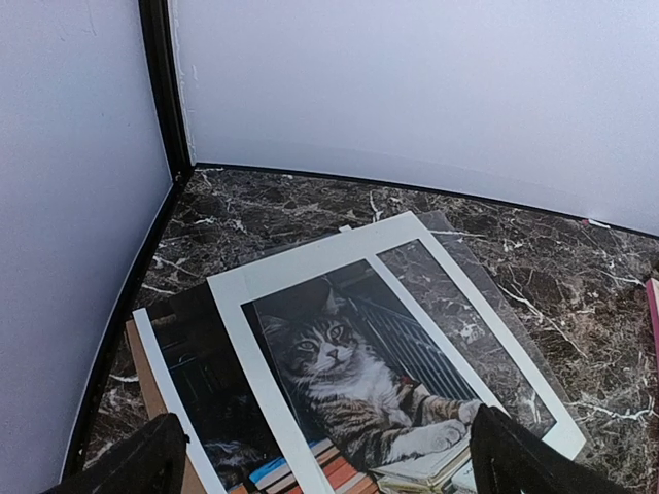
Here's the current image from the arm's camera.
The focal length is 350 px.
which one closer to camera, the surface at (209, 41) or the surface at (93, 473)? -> The surface at (93, 473)
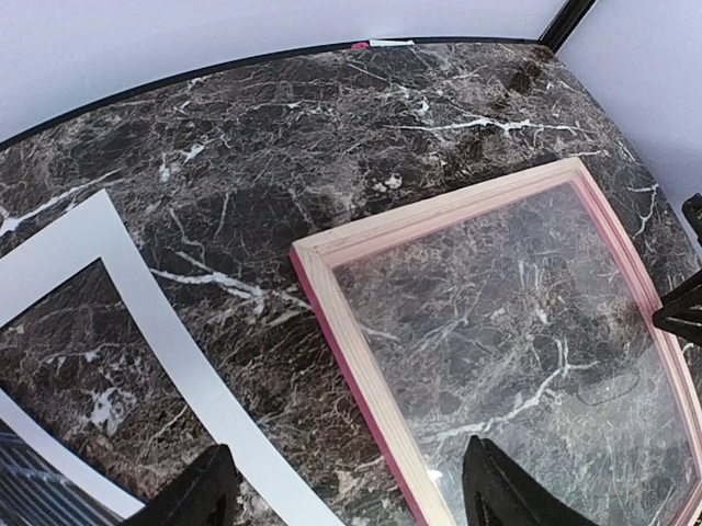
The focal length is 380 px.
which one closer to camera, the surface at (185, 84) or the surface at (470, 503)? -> The surface at (470, 503)
